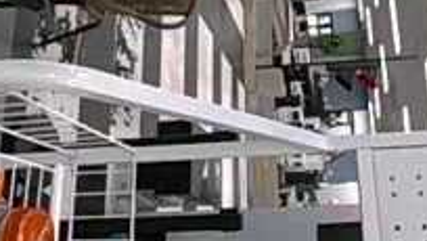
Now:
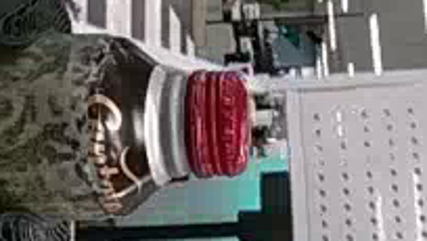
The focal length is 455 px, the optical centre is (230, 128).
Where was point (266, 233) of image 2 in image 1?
out of view
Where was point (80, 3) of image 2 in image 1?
[136, 51]
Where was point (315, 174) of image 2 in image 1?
out of view
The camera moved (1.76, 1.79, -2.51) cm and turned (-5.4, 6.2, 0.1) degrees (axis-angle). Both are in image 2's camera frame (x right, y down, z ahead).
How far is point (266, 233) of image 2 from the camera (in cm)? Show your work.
Same point in image 1: out of view, so can't triangulate
Depth by eye ~ 133.8 cm
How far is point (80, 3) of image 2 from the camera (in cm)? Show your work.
Same point in image 1: (136, 51)
Lens distortion: small
Without the rotation = (136, 51) rotated by (5.4, -6.2, -0.1) degrees = (80, 3)
Disparity in x = 80 - 80 = 0 px, too small to triangulate
Depth by eye ~ 282.4 cm
